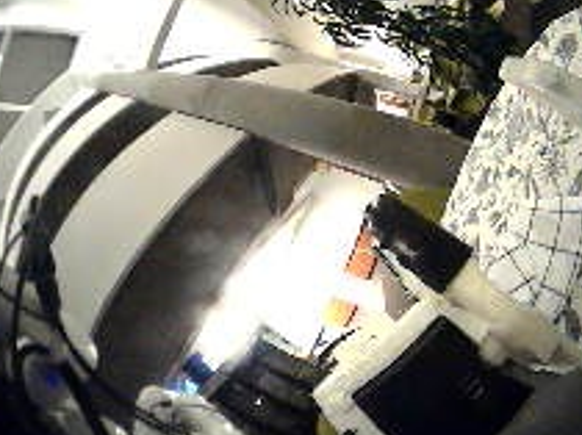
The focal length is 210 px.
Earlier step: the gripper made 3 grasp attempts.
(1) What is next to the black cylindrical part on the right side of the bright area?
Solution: Small orange pieces are next to it, on its left.
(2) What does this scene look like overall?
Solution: It is a tilted, cluttered close-up view with a very bright, washed-out patch near the middle. Pale curved panels with dark gaps fill the left side, and dark gripper parts show along the bottom. A patterned surface and some dark green foliage are on the right and at the top.
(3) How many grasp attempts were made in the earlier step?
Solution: 3 attempts
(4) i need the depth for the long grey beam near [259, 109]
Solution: Approximately 2.06 m
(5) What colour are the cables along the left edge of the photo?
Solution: Black
